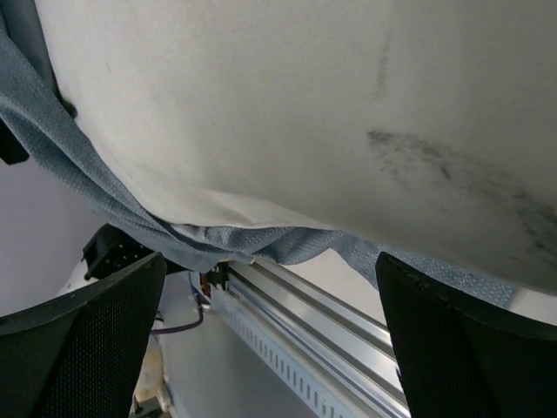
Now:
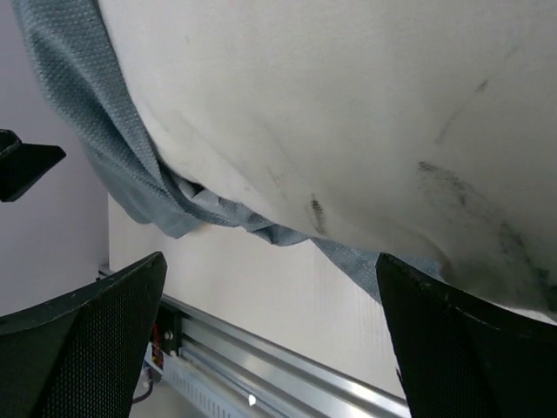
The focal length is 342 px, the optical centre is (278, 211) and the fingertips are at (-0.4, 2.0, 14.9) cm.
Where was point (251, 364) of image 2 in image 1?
[292, 304]
